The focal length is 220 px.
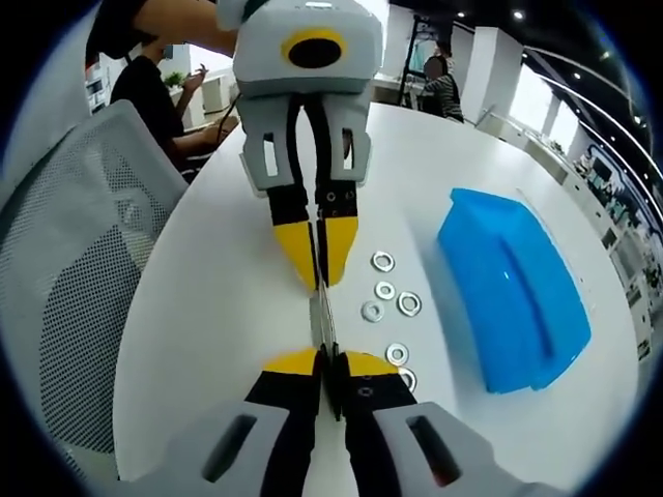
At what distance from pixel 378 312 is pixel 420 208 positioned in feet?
0.446

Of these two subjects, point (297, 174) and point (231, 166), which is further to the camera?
point (231, 166)

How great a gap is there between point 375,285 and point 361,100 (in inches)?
5.02

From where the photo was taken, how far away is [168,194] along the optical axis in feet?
0.659

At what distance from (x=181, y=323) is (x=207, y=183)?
17.6 centimetres

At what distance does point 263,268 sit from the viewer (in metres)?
0.158

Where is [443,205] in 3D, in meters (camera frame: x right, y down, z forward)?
(0.133, -0.057, 0.234)

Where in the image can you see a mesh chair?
[73, 281]

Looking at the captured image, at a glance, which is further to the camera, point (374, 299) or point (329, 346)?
point (374, 299)

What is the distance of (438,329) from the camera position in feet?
0.449

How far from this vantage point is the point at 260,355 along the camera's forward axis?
11.8cm

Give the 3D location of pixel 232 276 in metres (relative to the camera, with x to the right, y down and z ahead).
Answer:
(-0.075, 0.018, 0.151)

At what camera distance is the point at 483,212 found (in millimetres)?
177

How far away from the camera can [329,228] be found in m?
0.128

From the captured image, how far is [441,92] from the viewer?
1.480 metres

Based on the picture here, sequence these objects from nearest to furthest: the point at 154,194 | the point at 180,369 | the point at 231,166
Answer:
the point at 180,369, the point at 154,194, the point at 231,166

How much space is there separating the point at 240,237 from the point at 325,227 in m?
0.089

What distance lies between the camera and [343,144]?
119 mm
